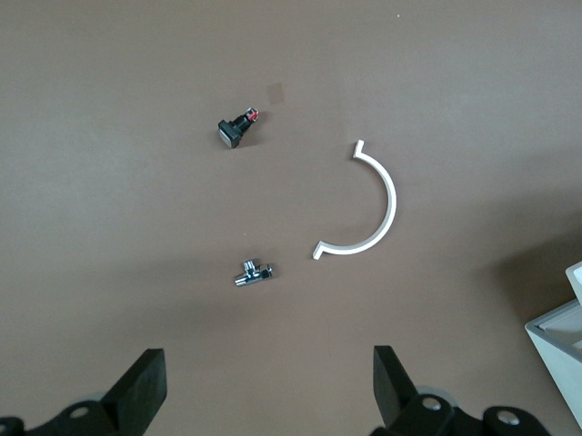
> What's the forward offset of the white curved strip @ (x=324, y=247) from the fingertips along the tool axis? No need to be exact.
It's 0.38 m.
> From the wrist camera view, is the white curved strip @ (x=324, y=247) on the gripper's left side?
no
